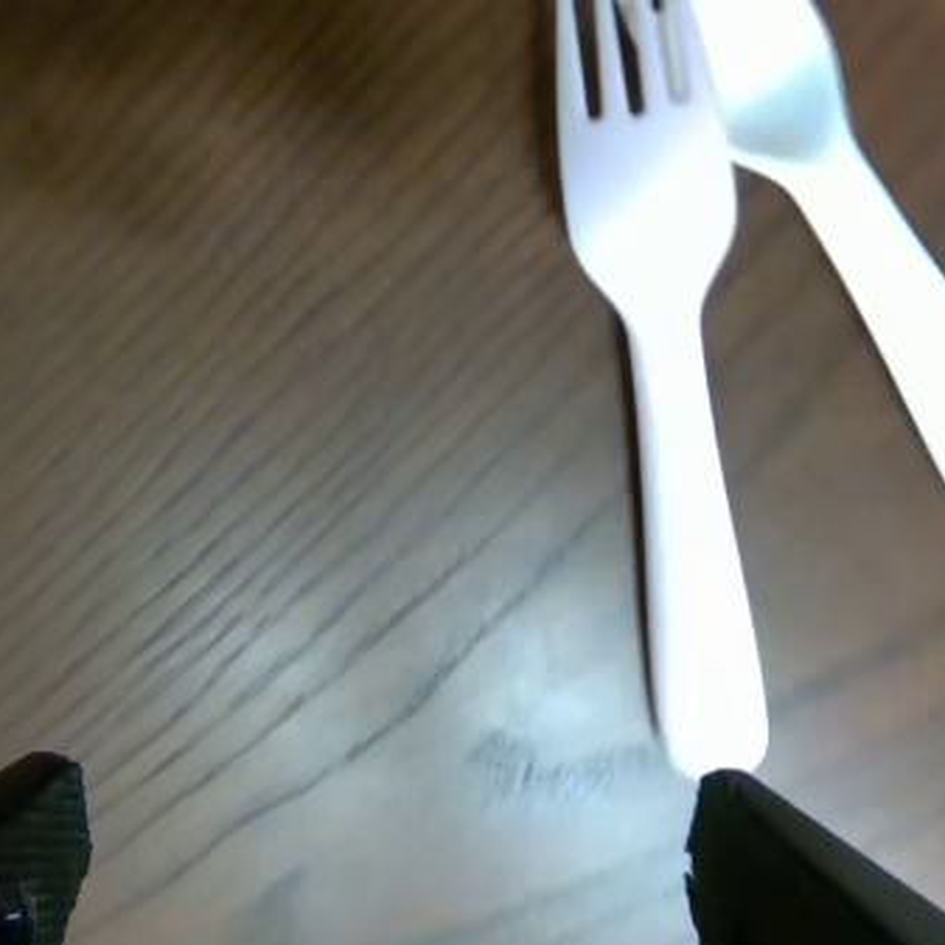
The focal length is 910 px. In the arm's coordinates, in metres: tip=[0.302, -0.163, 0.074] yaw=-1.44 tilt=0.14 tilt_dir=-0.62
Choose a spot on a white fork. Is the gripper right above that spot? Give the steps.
White fork: pixel (643, 158)
Where the gripper would land: (340, 538)
Offset right in the picture ≈ 0.052 m
Offset up in the picture ≈ 0.070 m
Picture right, in the arm's axes = (cos(yaw), sin(yaw)) = (cos(-1.44), sin(-1.44)) = (0.130, -0.991)
Picture up, in the arm's axes = (-sin(yaw), cos(yaw)) = (0.991, 0.130)
Move = offset right · picture right + offset up · picture up = 0.052 · (0.130, -0.991) + 0.070 · (0.991, 0.130) = (0.076, -0.042) m
Target = tip + move = (0.302, -0.163) + (0.076, -0.042) = (0.378, -0.205) m
Distance to move = √(0.076² + (-0.042)²) = 0.087 m
Lined up (within 0.02 m)? 0.087 ≥ 0.02, so no
